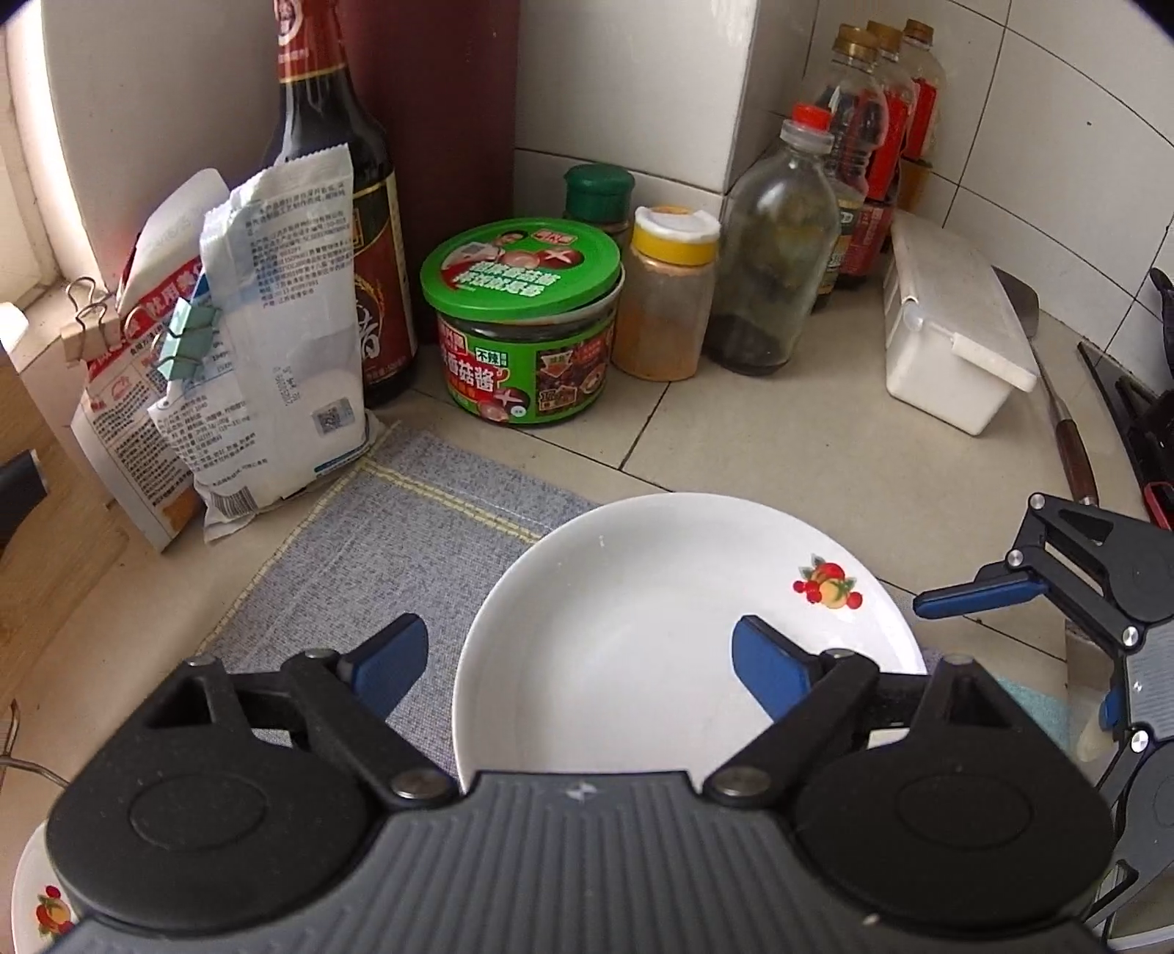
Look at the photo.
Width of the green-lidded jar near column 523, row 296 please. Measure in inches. About 3.6 in.
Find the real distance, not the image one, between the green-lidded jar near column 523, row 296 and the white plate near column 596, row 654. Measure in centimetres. Best guess: 15.9 cm.
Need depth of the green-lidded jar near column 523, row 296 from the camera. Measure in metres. 0.236 m from the camera.
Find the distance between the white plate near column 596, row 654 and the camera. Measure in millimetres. 214 mm or so.
